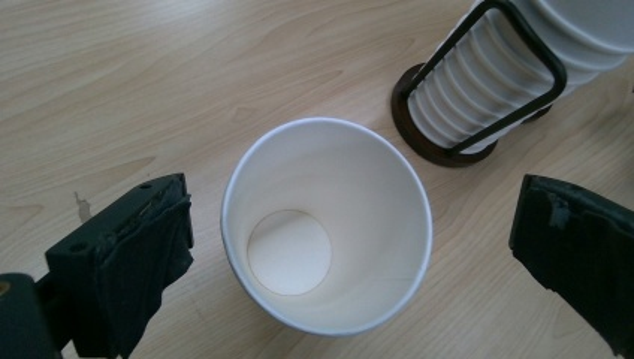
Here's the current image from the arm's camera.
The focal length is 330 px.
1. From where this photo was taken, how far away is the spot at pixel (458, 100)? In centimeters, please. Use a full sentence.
The z-distance from the camera to the spot at pixel (458, 100) is 23.3 centimeters.
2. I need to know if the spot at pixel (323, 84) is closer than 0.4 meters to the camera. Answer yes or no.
yes
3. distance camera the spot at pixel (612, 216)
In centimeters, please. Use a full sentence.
From where the picture was taken, the spot at pixel (612, 216) is about 6.3 centimeters away.
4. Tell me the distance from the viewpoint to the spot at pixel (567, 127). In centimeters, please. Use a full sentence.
The estimated depth of the spot at pixel (567, 127) from the camera is 34.8 centimeters.
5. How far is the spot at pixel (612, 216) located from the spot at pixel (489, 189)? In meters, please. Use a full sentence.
Taking depth into account, the spot at pixel (612, 216) and the spot at pixel (489, 189) are 0.249 meters apart.
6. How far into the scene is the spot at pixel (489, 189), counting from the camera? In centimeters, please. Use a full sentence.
The depth of the spot at pixel (489, 189) is 29.3 centimeters.
